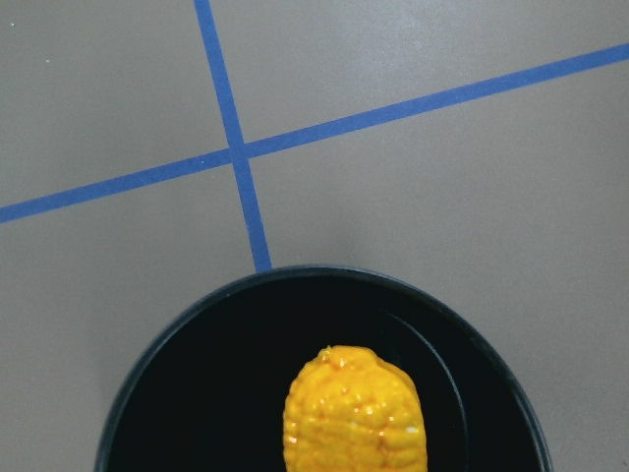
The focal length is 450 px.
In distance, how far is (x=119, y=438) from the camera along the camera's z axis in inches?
7.22

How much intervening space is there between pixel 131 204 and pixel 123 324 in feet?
0.244

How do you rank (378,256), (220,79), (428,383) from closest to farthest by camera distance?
(428,383) → (378,256) → (220,79)

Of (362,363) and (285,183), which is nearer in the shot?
(362,363)

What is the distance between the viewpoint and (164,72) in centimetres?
29.6

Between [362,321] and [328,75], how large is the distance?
0.154 metres

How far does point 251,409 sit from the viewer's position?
0.821ft

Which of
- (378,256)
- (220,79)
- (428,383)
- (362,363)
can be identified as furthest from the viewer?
(220,79)

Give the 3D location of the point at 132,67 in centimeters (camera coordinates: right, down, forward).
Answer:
(-12.0, -11.0, 29.8)

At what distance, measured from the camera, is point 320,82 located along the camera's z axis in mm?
287

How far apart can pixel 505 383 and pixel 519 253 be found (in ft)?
0.356

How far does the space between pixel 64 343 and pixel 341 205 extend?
7.37 inches

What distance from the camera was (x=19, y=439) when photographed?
26.6cm

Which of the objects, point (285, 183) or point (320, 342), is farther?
point (285, 183)

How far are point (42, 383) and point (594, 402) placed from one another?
31.7 centimetres

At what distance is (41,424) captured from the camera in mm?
267

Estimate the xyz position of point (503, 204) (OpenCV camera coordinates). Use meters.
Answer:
(0.111, -0.018, 0.267)

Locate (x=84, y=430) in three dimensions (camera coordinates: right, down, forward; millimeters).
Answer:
(-135, 114, 264)

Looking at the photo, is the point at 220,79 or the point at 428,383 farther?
the point at 220,79

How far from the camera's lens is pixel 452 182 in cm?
27.1

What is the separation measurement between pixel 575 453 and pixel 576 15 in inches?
10.19

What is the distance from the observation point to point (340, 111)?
0.928 feet

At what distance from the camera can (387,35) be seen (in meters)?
0.288
